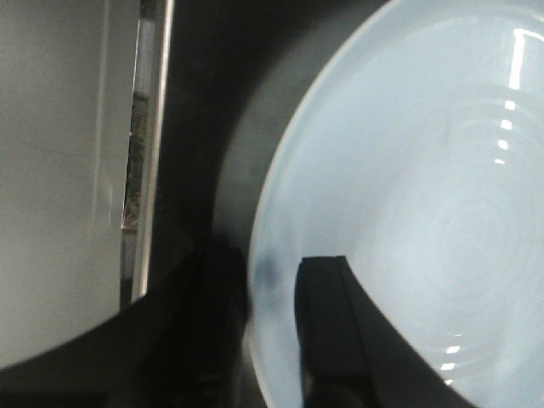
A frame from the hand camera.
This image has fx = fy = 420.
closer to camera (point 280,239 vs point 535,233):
Point 280,239.
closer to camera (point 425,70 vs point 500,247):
Point 425,70.
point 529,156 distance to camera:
15cm.
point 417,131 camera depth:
14cm.
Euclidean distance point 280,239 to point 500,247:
9cm.
